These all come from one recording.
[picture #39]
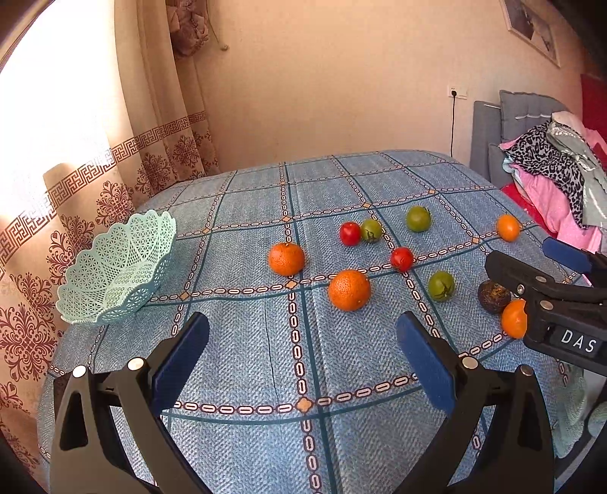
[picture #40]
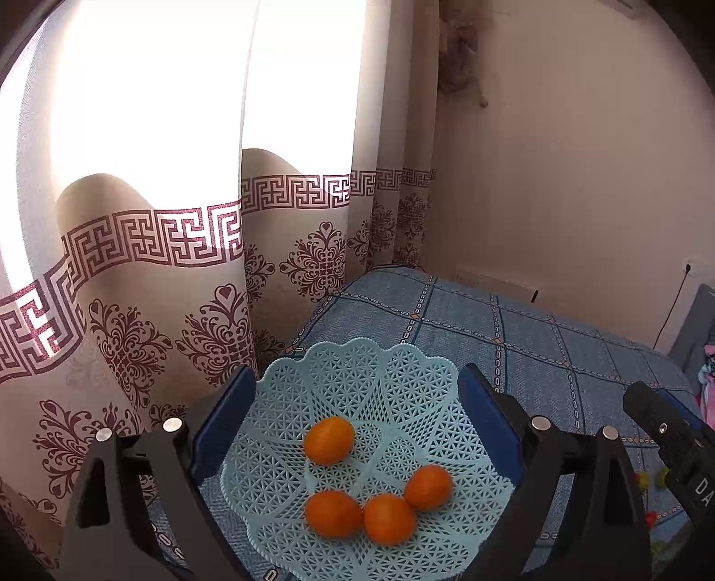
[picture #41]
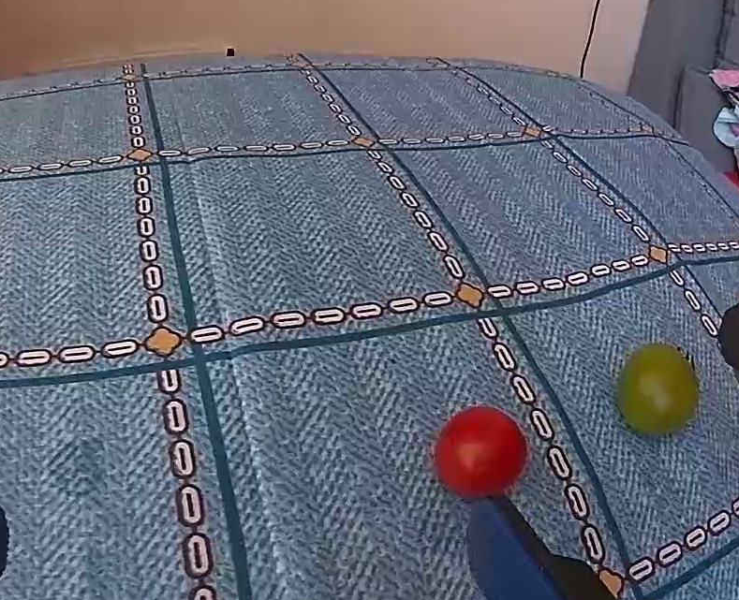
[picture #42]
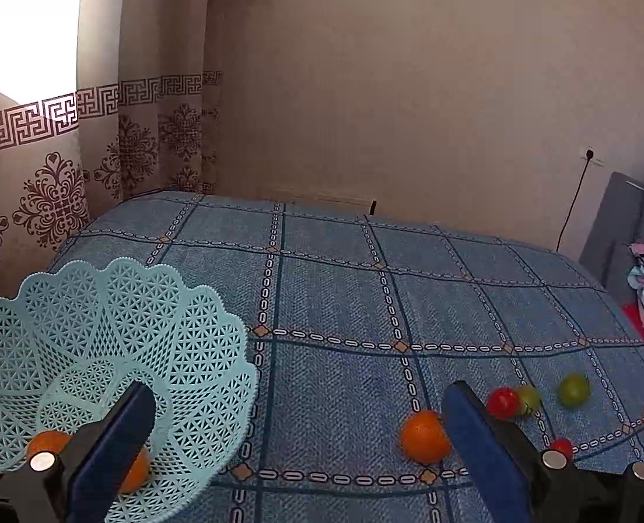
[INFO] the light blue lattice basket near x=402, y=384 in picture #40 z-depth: 0.253 m
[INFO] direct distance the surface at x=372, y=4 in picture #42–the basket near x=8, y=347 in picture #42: 1.276 m
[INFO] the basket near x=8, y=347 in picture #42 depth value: 0.188 m
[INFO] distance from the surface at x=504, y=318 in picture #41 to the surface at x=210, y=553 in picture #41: 0.151 m
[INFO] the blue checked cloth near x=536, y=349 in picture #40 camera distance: 0.346 m
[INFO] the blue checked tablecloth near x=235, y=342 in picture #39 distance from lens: 0.201 m
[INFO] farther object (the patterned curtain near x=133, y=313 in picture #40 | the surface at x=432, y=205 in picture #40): The surface at x=432, y=205 in picture #40
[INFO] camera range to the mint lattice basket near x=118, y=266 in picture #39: 0.295 m
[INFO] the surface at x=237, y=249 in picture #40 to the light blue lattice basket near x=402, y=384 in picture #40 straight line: 0.194 m
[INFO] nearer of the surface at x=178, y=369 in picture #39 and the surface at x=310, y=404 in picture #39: The surface at x=178, y=369 in picture #39
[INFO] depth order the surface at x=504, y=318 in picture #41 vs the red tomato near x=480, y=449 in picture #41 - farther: The surface at x=504, y=318 in picture #41
